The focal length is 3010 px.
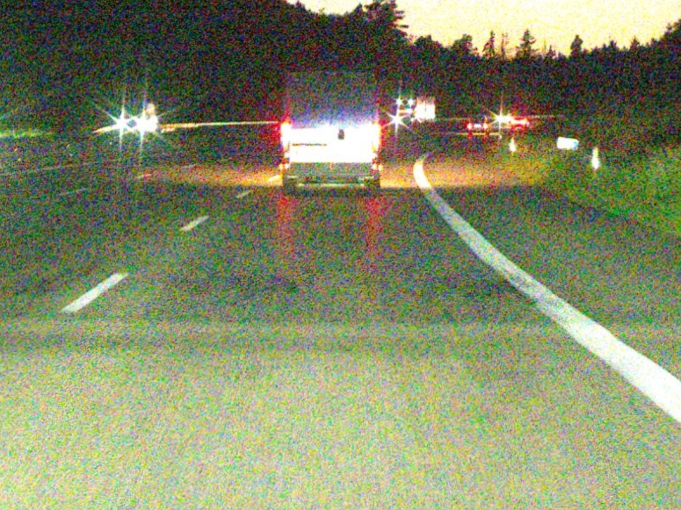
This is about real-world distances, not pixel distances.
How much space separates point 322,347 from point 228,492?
694cm

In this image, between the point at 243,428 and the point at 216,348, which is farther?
the point at 216,348

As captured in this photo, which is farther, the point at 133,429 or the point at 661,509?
the point at 133,429

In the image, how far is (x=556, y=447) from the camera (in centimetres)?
1353

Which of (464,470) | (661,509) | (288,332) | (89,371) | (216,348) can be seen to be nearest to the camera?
(661,509)

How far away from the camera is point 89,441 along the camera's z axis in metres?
13.5

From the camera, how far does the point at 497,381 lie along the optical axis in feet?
54.7

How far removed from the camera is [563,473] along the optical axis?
41.0 feet

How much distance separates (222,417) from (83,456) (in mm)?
1745

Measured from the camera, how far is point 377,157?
59719 millimetres

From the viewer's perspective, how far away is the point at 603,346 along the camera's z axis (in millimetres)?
19330

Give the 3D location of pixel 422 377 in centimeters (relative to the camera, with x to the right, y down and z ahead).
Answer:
(45, 68, 1687)

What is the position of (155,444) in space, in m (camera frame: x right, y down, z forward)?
(-0.83, 0.85, 13.56)

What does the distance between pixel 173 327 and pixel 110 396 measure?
16.0ft

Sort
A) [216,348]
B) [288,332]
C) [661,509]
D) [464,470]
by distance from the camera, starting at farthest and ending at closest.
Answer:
1. [288,332]
2. [216,348]
3. [464,470]
4. [661,509]

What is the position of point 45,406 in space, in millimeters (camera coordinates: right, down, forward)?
(-1462, 748, 14954)

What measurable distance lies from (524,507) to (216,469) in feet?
5.31

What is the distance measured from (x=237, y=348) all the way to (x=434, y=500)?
279 inches

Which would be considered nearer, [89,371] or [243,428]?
[243,428]

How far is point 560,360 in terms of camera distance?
715 inches

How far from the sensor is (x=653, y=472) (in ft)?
41.3

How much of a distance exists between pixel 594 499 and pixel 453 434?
2.30 meters

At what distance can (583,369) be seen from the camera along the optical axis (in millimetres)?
17403
